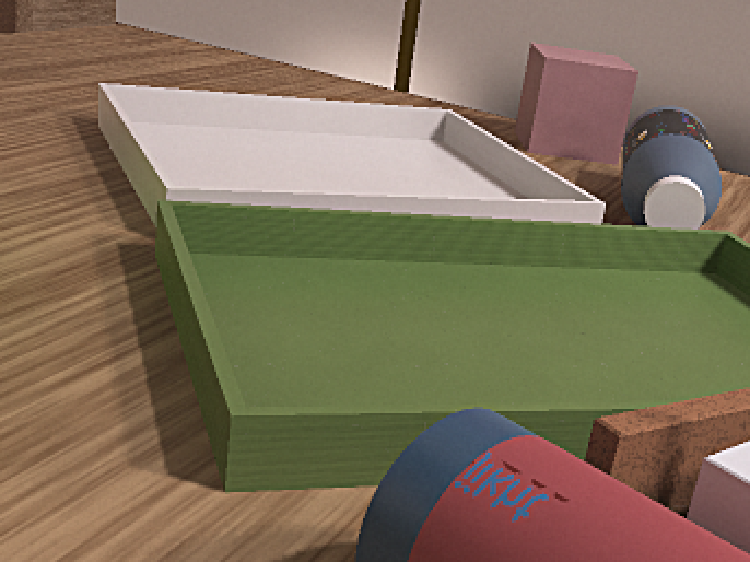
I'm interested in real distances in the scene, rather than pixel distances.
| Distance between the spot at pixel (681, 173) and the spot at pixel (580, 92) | 18.8cm |
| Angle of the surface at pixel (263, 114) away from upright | 0 degrees |
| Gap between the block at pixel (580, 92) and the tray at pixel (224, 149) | 5.9cm |
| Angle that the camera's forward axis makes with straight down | 70 degrees |
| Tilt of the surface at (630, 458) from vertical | 0 degrees |
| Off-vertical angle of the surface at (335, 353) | 90 degrees |
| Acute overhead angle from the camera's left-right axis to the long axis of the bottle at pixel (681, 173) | 78 degrees |
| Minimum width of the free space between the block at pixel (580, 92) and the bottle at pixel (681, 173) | 4.9cm |
